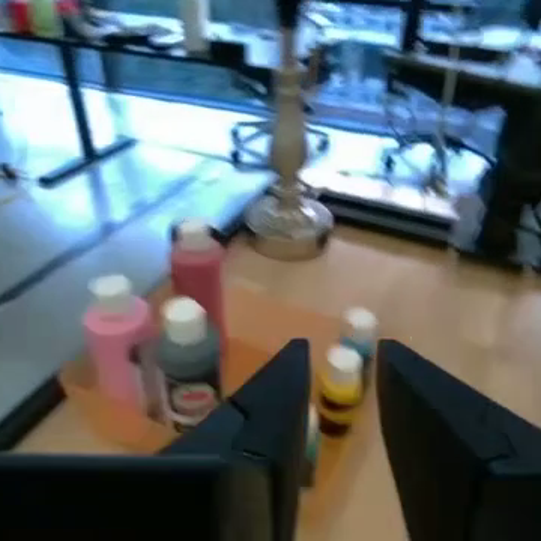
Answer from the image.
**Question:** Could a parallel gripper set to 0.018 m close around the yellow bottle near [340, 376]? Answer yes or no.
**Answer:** no

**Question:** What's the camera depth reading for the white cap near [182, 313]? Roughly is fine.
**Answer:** Somewhere near 0.34 m.

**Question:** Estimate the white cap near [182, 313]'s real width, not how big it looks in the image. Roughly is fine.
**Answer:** 0.03 m or so.

